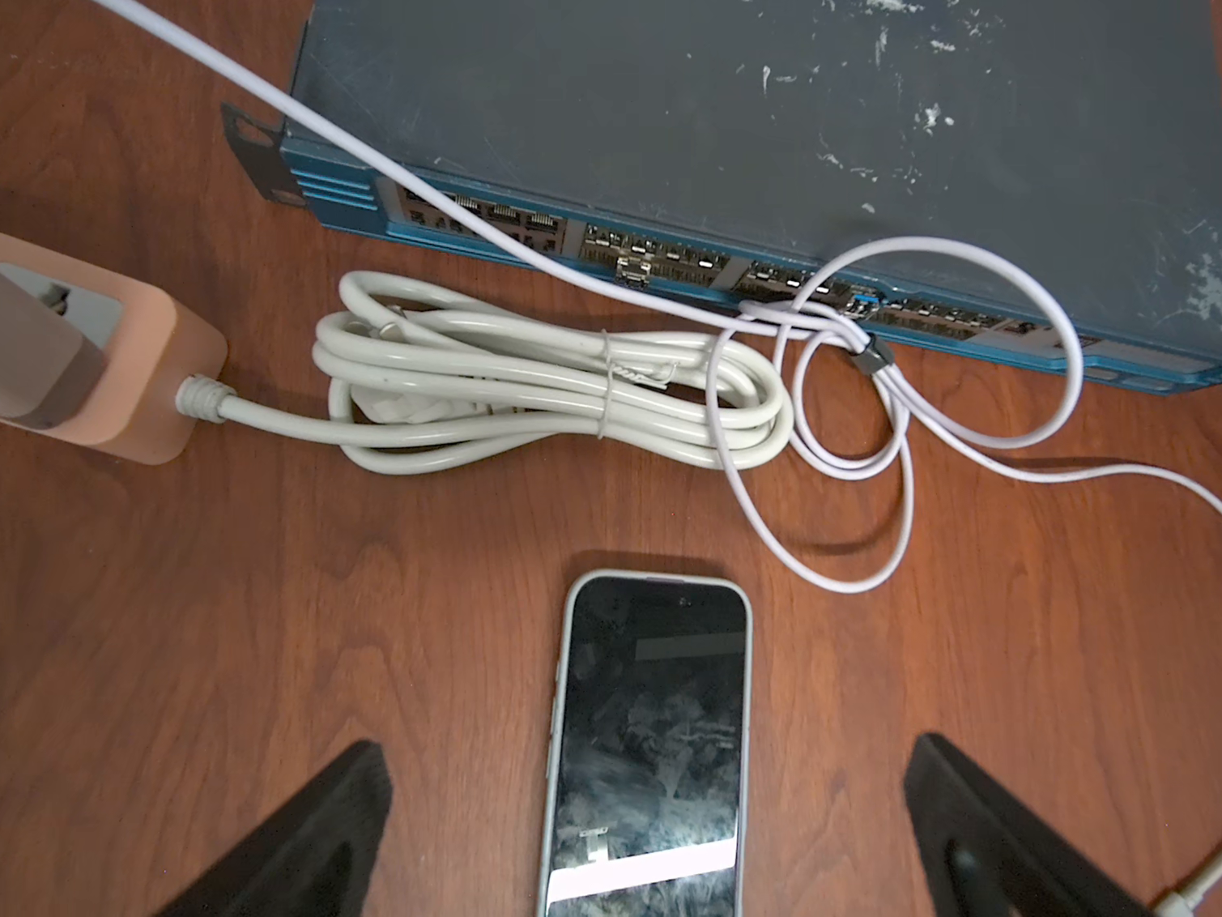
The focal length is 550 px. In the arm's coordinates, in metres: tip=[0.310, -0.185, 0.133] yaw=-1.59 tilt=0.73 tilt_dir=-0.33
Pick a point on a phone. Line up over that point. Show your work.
Phone: pixel (651, 709)
Going straight down, the gripper lands at: (574, 661)
Offset right in the image ≈ 0.028 m
Offset up in the image ≈ -0.017 m
Image right, in the arm's axes = (cos(yaw), sin(yaw)) = (cos(-1.59), sin(-1.59)) = (-0.019, -1.000)
Image up, in the arm's axes = (-sin(yaw), cos(yaw)) = (1.000, -0.019)
Move = offset right * image right + offset up * image up = 0.028 * (-0.019, -1.000) + (-0.017) * (1.000, -0.019) = (-0.018, -0.028) m
Target = tip + move = (0.310, -0.185) + (-0.018, -0.028) = (0.292, -0.213) m
Distance to move = sqrt((-0.018)^2 + (-0.028)^2) = 0.033 m
Lined up already (within 0.02 m)? 0.033 >= 0.02, so no
